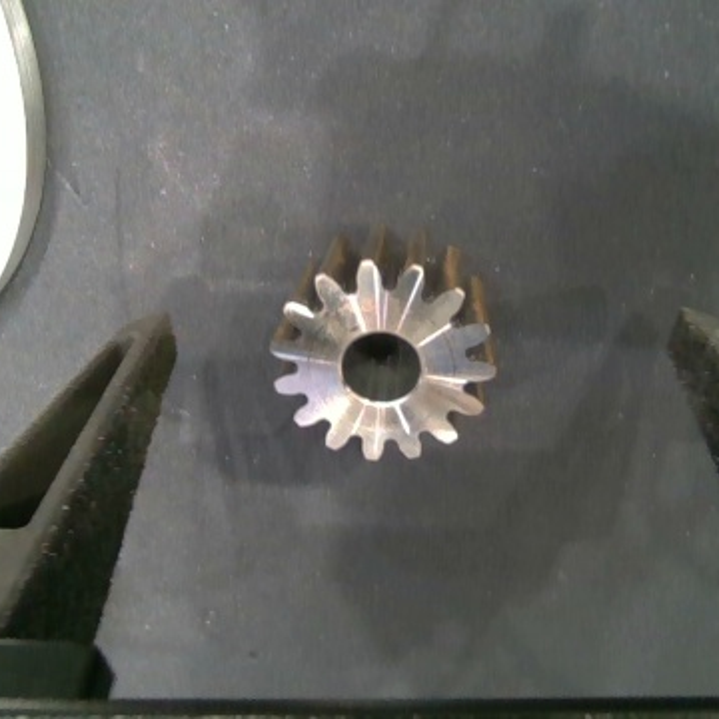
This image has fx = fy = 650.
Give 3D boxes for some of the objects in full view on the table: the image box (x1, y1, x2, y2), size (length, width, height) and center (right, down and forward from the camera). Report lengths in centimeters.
1. metal gear: [270, 230, 495, 461]; [4.1, 3.9, 2.9]; [0.5, -0.6, 13.0] cm

